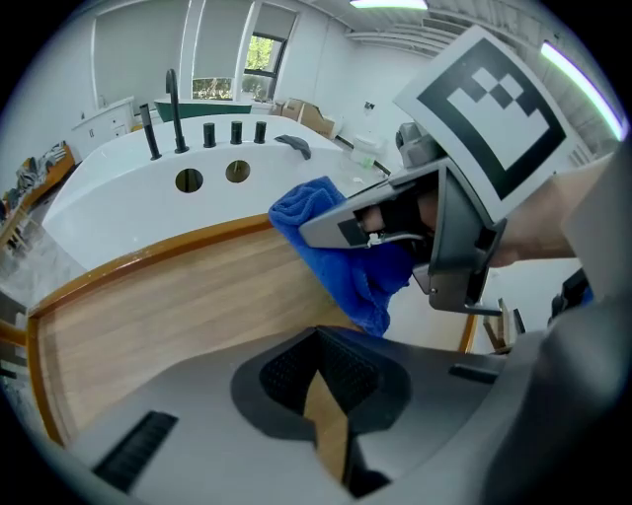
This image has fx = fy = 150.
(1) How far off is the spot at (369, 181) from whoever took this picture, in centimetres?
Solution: 205.4 centimetres
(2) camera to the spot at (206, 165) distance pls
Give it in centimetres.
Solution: 43.3 centimetres
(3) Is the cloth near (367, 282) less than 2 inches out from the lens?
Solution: no
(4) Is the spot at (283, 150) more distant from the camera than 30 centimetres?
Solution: yes
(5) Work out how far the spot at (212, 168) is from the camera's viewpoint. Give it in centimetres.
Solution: 45.8 centimetres
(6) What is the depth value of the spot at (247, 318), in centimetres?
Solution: 10.9 centimetres
